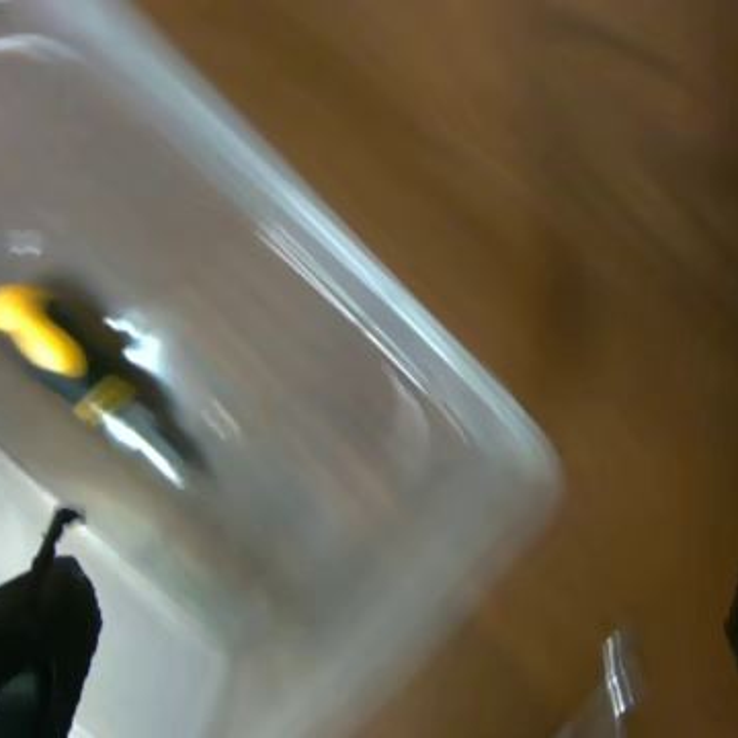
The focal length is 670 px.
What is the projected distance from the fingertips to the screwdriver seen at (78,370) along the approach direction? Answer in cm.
Close to 20.2 centimetres.
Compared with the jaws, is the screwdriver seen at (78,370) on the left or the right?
Looks like left.
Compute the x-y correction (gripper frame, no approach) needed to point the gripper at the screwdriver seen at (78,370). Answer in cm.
Shift 15.2 centimetres left and 5.6 centimetres down.
